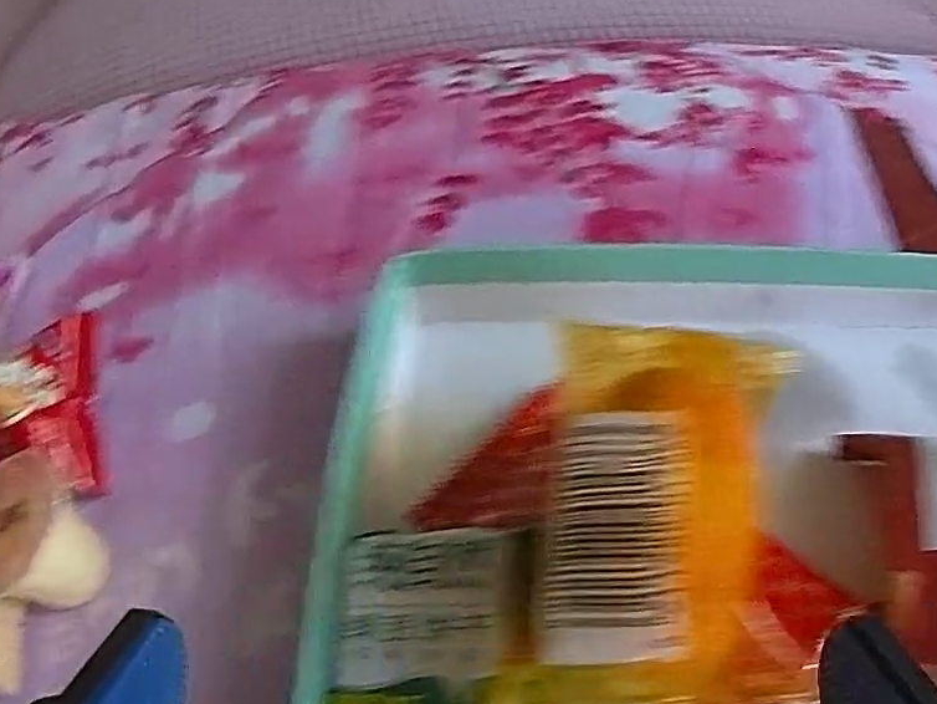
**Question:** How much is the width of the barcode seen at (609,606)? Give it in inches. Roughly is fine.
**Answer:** 1

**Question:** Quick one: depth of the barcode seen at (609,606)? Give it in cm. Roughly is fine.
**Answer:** 13

